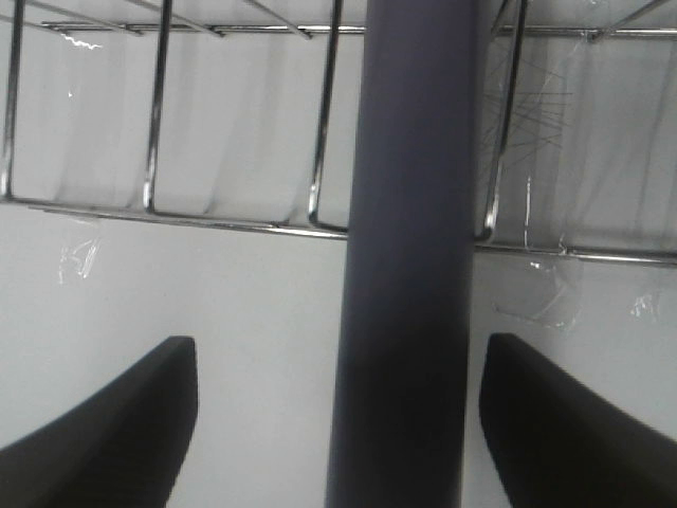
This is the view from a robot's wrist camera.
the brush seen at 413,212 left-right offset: right 1.5 cm
